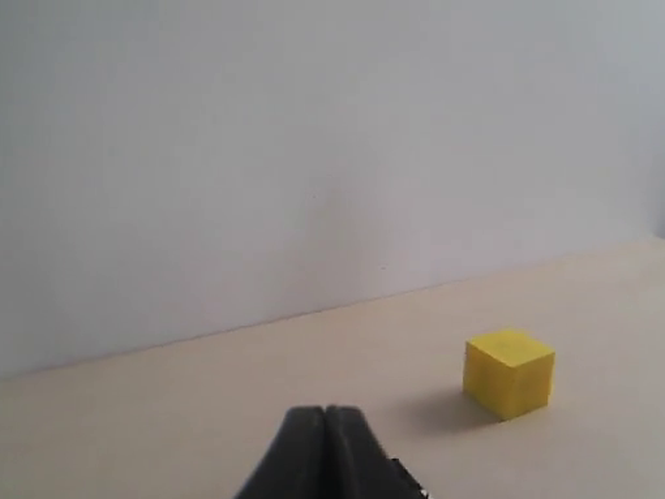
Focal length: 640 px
Quick check: width of the cube? (in millimeters) Just the number. Answer: 85
